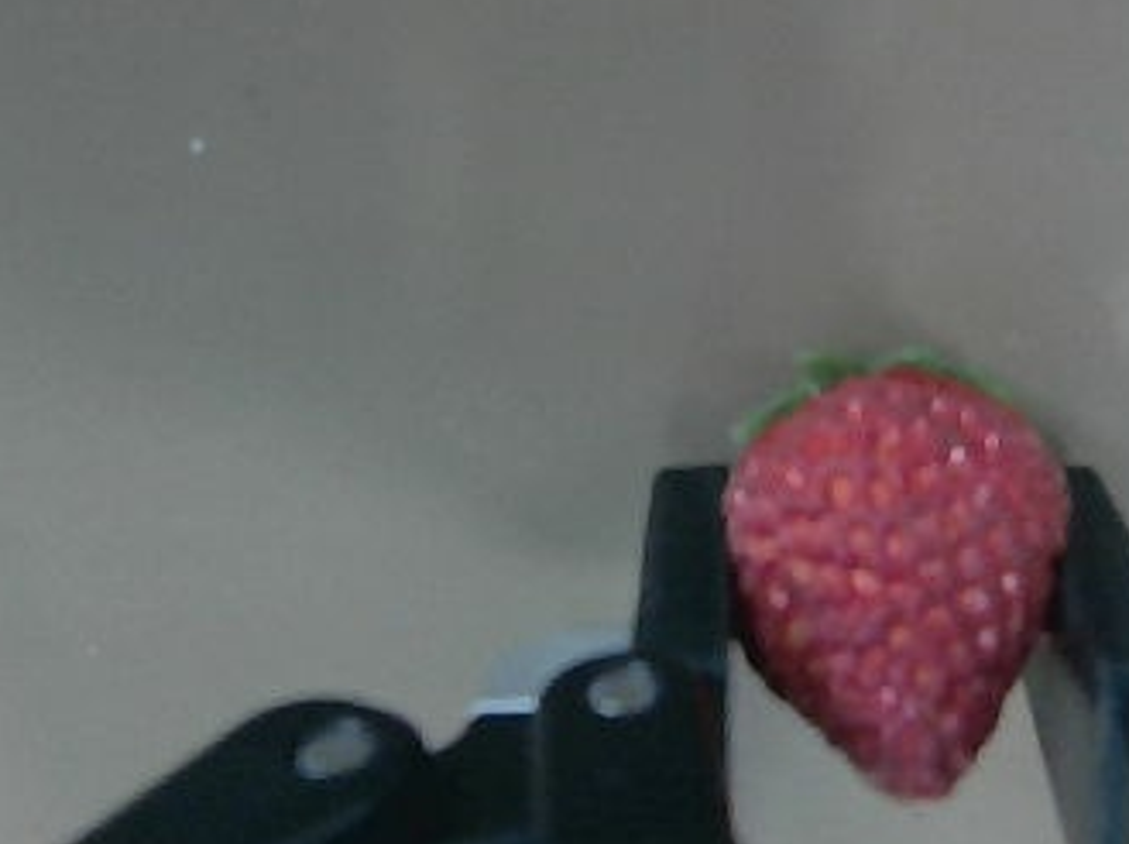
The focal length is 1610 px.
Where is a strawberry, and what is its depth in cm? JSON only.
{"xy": [893, 502], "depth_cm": 13.1}
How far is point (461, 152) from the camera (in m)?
0.132
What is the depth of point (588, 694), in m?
0.111
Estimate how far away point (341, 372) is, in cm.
14.6
